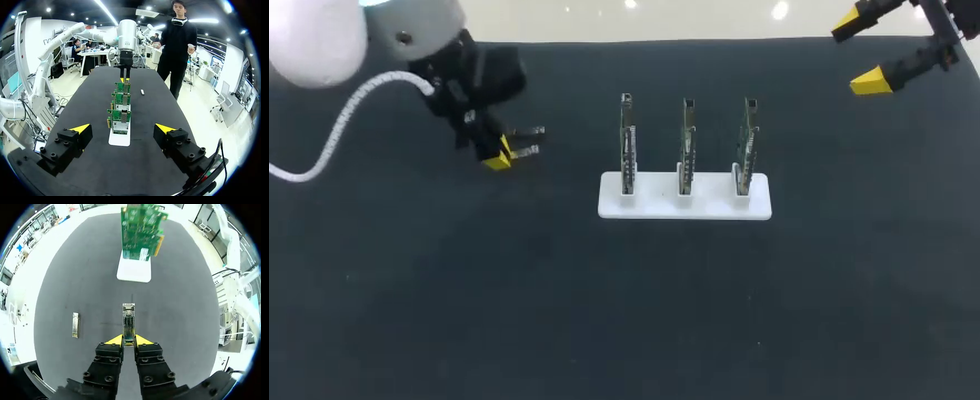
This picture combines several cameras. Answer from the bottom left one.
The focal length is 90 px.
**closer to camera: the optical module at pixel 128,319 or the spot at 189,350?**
the optical module at pixel 128,319

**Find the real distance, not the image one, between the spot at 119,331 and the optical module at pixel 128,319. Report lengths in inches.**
~2.7 inches

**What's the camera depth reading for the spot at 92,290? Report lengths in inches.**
~7.4 inches

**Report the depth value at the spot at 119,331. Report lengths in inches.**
~6.6 inches

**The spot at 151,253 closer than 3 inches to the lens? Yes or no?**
no

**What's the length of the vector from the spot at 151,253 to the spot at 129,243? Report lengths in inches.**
~1.9 inches

